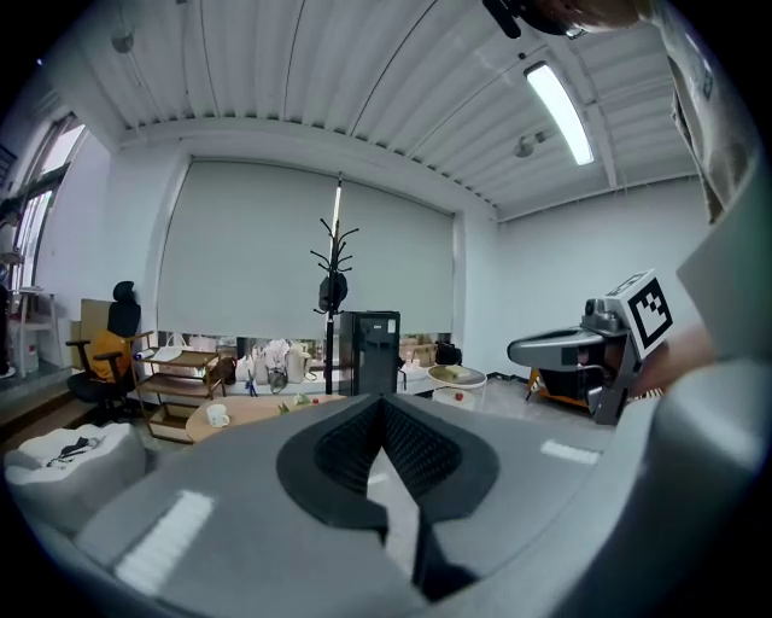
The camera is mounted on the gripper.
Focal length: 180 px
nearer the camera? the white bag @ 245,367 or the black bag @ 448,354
the white bag
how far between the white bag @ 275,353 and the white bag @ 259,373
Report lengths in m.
0.224 metres
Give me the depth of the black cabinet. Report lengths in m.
1.343 metres
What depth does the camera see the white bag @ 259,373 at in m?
1.331 metres
